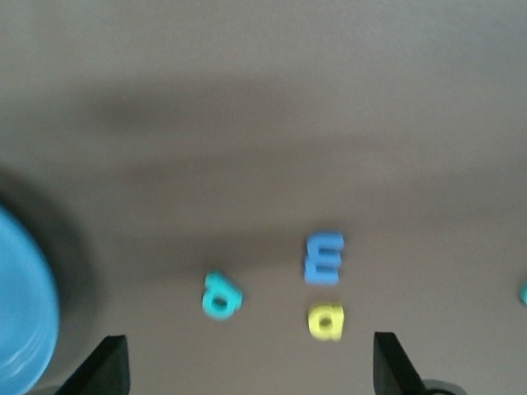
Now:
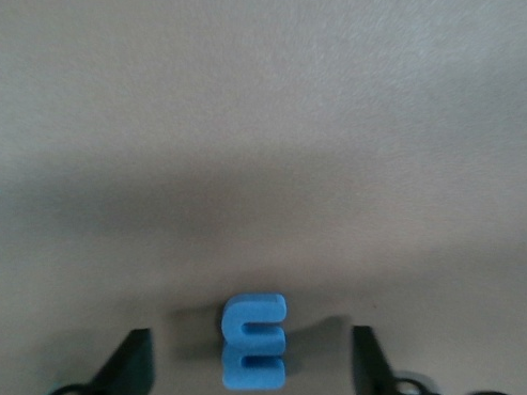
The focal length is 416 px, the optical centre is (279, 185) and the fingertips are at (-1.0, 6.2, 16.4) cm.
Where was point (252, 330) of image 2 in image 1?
[322, 253]
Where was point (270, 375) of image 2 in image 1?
[330, 277]
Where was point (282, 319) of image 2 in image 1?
[341, 248]
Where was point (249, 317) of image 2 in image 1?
[321, 246]
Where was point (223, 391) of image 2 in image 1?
[302, 284]
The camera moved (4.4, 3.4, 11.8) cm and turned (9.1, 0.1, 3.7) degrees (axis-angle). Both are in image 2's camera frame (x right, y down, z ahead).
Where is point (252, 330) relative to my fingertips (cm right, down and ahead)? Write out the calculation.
Match in image 1: (322, 253)
Lens distortion: small
With the camera's turn undone = (322, 253) rotated by (-9.1, -0.1, -3.7) degrees = (330, 320)
Parallax in x = 330 - 252 = 78 px
Pixels from centre = 330 - 279 = 51 px
Depth = (focal length * move right - pixels from centre * move ahead) / parallax = (416 * 4.4 - 51 * 11.8) / 78 = (1830.4 - 601.8) / 78 = 1228.6 / 78 = 15.8 cm
Right of the camera = (x - centre x) * depth / focal length = (252 - 279) * 15.8 / 416 = -1.0 cm
Down from the camera = (y - centre y) * depth / focal length = (330 - 185) * 15.8 / 416 = 5.5 cm
From the fingertips = (right, down, depth) - fingertips = (-1.0, 5.5, 15.8) - (-1.0, 6.2, 16.4) = (0.0, -0.7, -0.6) cm
Between the fingers? yes
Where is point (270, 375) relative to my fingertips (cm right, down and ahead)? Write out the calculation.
Match in image 1: (330, 277)
Lens distortion: small
With the camera's turn undone = (330, 277) rotated by (-9.1, -0.1, -3.7) degrees = (340, 346)
Parallax in x = 340 - 270 = 70 px
Pixels from centre = 340 - 279 = 61 px
Depth = (focal length * move right - pixels from centre * move ahead) / parallax = (416 * 4.4 - 61 * 11.8) / 70 = (1830.4 - 719.8) / 70 = 1110.6 / 70 = 15.9 cm
Right of the camera = (x - centre x) * depth / focal length = (270 - 279) * 15.9 / 416 = -0.3 cm
Down from the camera = (y - centre y) * depth / focal length = (375 - 185) * 15.9 / 416 = 7.3 cm
From the fingertips = (right, down, depth) - fingertips = (-0.3, 7.3, 15.9) - (-1.0, 6.2, 16.4) = (0.7, 1.1, -0.5) cm
Between the fingers? maybe
